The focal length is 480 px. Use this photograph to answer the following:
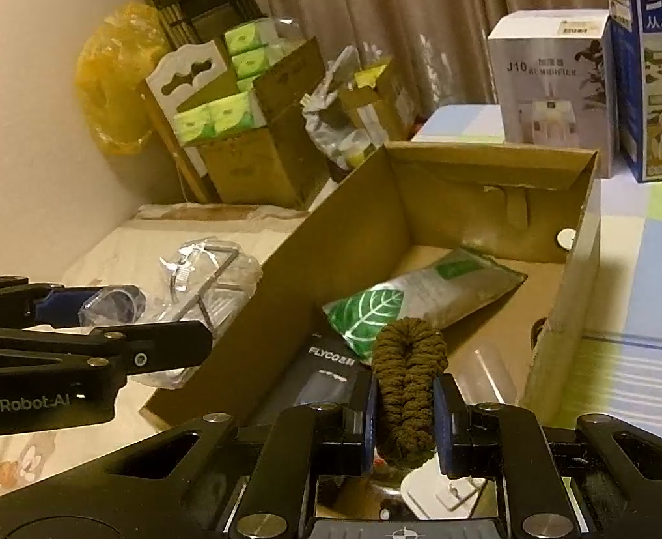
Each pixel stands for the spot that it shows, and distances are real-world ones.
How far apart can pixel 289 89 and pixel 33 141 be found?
868 millimetres

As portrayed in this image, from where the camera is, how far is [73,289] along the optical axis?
8.43 inches

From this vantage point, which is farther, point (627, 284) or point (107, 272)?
point (107, 272)

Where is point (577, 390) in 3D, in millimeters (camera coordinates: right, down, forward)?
(189, 96, 336)

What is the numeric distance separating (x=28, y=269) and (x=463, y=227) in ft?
4.812

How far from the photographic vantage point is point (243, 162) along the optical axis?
1.283 metres

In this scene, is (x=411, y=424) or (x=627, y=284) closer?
(x=411, y=424)

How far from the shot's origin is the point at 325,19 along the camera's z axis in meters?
1.700

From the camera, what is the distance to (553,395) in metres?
0.290

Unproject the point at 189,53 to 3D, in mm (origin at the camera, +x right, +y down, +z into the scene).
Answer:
(-484, -695, 1434)

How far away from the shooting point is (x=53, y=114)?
1.359 meters

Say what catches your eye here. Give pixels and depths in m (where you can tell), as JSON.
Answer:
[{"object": "folded brown braided rope", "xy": [409, 385]}, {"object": "open cardboard box", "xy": [334, 222], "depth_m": 0.429}, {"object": "crinkled bag", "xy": [197, 281], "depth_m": 0.224}, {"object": "black FLYCO box", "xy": [327, 372], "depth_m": 0.376}, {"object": "green-and-white leaf-print packet", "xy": [425, 294], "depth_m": 0.397}]

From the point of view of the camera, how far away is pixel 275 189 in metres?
1.312

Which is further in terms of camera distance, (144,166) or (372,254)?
(144,166)

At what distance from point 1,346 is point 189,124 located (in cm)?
120.6

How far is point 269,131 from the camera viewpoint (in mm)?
1190

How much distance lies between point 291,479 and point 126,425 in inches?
36.59

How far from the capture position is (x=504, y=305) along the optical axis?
42.7cm
